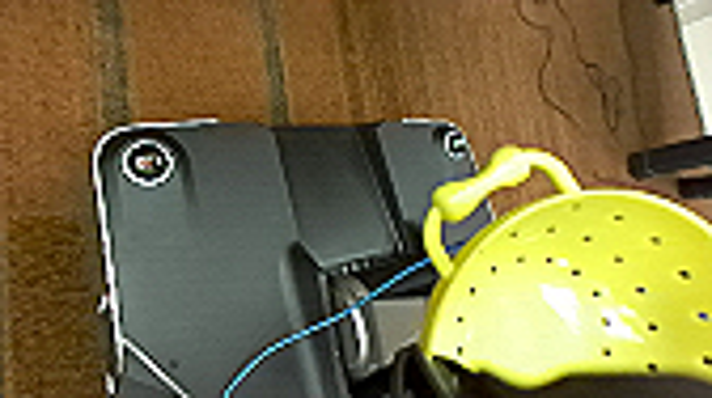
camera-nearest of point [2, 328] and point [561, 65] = Point [2, 328].
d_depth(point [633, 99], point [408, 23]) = 52.3 cm.
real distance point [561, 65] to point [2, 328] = 162.5 cm.
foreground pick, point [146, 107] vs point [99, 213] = Point [99, 213].
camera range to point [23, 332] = 59.0 cm.
